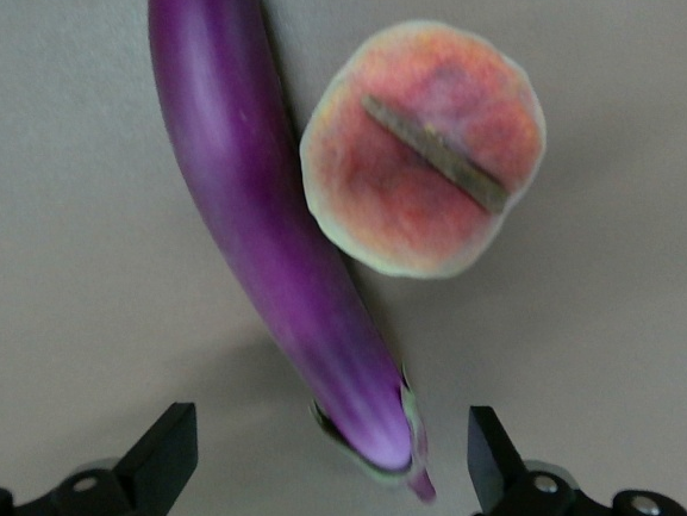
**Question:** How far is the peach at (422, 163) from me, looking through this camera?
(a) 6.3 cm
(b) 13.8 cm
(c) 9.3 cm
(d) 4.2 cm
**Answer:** b

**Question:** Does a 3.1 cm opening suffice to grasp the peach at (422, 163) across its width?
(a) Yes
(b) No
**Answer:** b

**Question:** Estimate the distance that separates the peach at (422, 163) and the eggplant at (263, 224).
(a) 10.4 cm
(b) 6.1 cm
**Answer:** b

